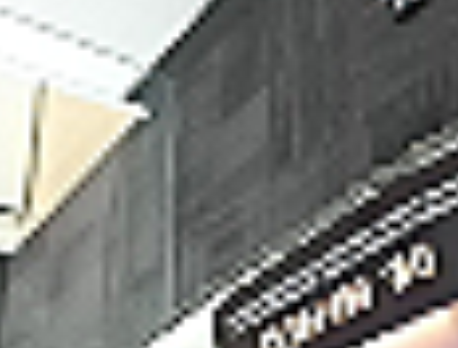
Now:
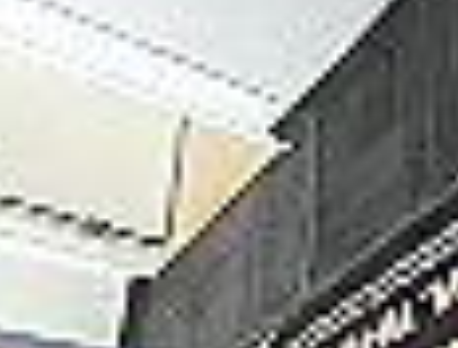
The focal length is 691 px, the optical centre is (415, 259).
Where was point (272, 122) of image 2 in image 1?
[130, 86]
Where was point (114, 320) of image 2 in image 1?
out of view
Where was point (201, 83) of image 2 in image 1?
[38, 42]
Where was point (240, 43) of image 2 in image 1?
out of view
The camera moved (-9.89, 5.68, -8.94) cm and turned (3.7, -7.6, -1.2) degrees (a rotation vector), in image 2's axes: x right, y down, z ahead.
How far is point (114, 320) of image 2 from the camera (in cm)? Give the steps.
Match in image 1: out of view, so can't triangulate
Estimated depth ≈ 317.8 cm
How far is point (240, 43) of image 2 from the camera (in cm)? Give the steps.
Match in image 1: out of view, so can't triangulate
Estimated depth ≈ 199.3 cm
